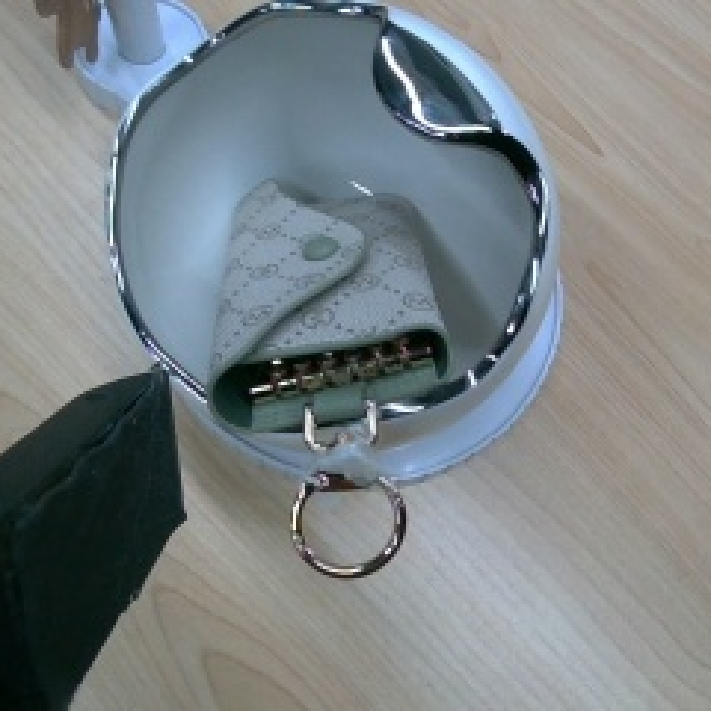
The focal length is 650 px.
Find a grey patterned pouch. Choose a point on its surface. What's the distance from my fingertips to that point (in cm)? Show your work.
Where the fingertips would meet: pixel (461, 392), depth ≈ 11.2 cm
Grey patterned pouch: pixel (330, 330), depth ≈ 16.5 cm
Ahead = object depth − fingertip depth = 16.5 − 11.2 = 5.3 cm
Right of the fingertips ≈ -2.9 cm
Down from the fingertips ≈ -1.3 cm
Straight-line distance = √(ahead² + right² + down²) = √(5.3² + (-2.9)² + (-1.3)²) = 6.2 cm
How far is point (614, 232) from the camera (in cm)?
30.4
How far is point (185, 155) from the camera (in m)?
0.212
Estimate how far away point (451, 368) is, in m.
0.171
